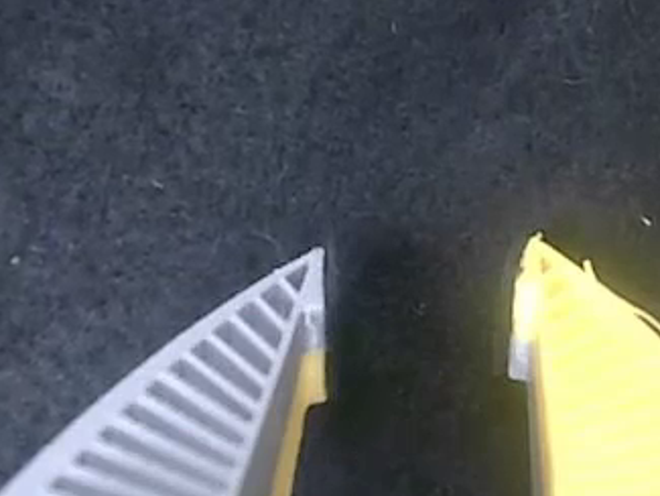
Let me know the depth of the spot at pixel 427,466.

14.2cm

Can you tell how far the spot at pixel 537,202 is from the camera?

13.5cm

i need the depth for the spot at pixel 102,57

13.9cm

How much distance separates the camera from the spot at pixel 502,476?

14.1cm

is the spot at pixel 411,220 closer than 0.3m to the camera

Yes

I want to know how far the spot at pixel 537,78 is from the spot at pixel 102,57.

6.4cm

